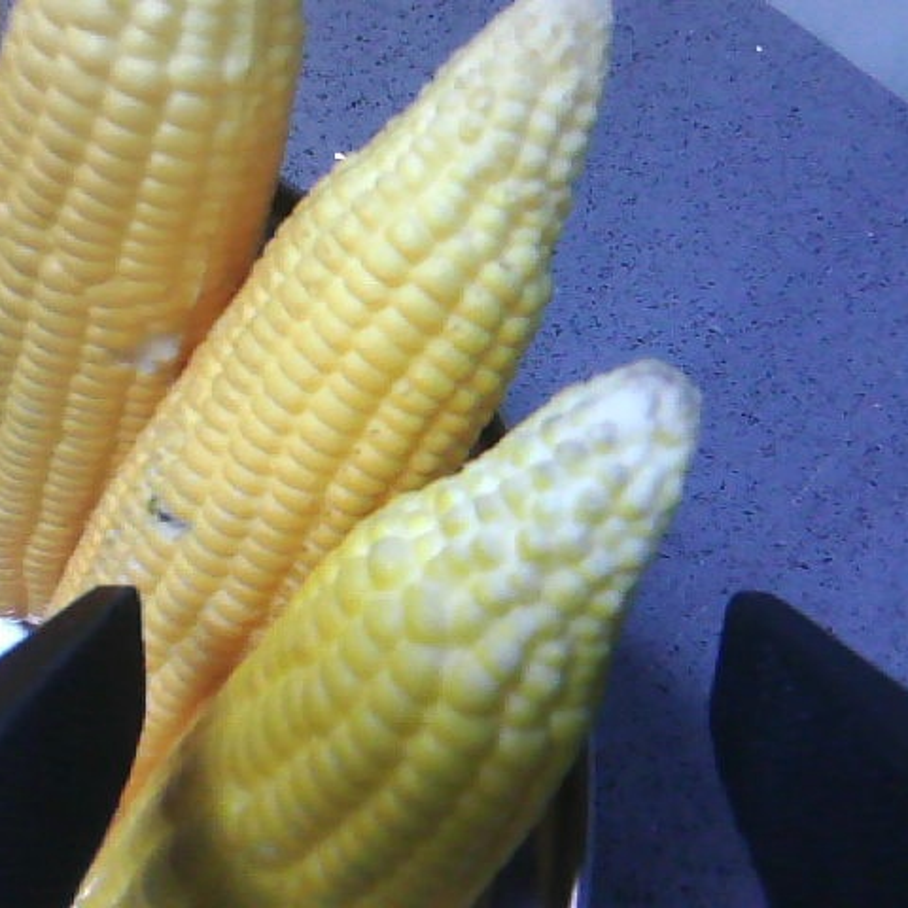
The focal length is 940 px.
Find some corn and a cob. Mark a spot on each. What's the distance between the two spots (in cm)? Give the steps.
Corn: at (125, 165), depth: about 12.4 cm
Cob: at (373, 761), depth: about 10.6 cm
Difference in the image plane: about 8.0 cm
Depth difference = 12.4 - 10.6 = 1.8 cm
Straight-line distance = sqrt(difference in the image plane^2 + depth difference^2) = sqrt(8.0^2 + 1.8^2) = 8.2 cm
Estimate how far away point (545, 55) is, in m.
0.119
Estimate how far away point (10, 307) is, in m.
0.144
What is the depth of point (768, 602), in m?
0.116
